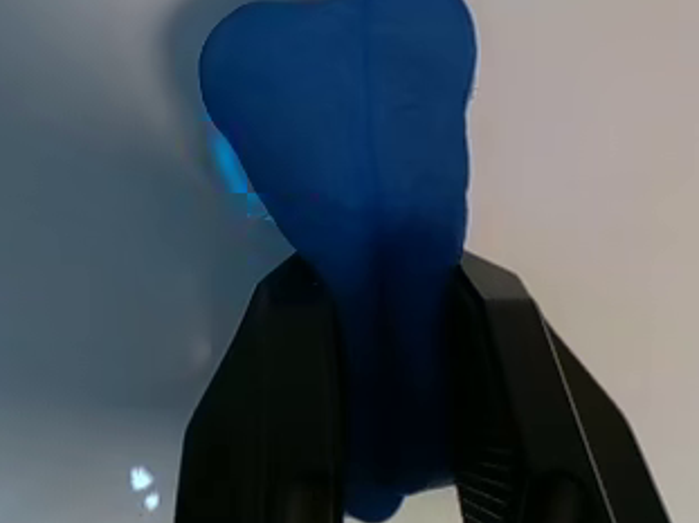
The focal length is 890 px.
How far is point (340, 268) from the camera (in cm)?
12.3
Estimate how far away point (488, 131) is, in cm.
14.9
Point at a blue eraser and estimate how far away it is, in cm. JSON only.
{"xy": [338, 95], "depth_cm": 12.4}
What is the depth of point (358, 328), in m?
0.123
